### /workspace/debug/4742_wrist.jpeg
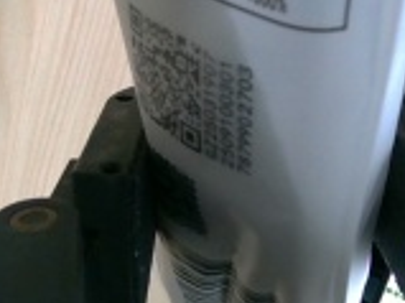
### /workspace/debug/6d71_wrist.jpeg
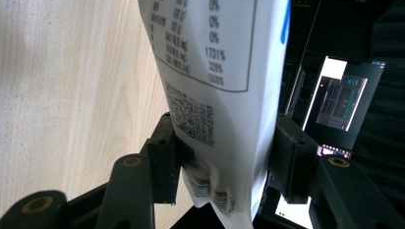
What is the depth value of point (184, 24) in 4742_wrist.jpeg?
Point (184, 24) in 4742_wrist.jpeg has a depth from the camera of 0.068 meters.

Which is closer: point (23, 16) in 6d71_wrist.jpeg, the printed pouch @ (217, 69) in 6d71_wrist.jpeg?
Between point (23, 16) in 6d71_wrist.jpeg and the printed pouch @ (217, 69) in 6d71_wrist.jpeg, the lens is nearest to the printed pouch @ (217, 69) in 6d71_wrist.jpeg.

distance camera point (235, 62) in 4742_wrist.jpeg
Seen from the camera, point (235, 62) in 4742_wrist.jpeg lies at a depth of 0.066 meters.

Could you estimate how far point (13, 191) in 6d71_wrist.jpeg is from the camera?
The range from the camera to point (13, 191) in 6d71_wrist.jpeg is 0.159 meters.

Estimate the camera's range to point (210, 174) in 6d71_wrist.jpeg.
The camera is separated from point (210, 174) in 6d71_wrist.jpeg by 0.086 meters.

